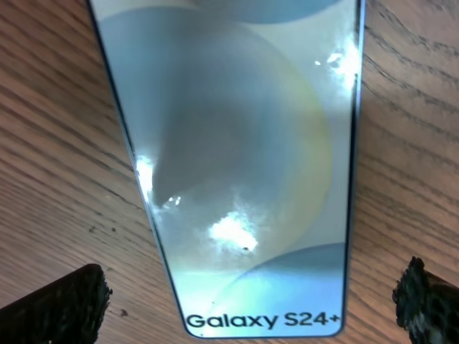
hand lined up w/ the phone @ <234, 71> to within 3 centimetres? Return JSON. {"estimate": false}
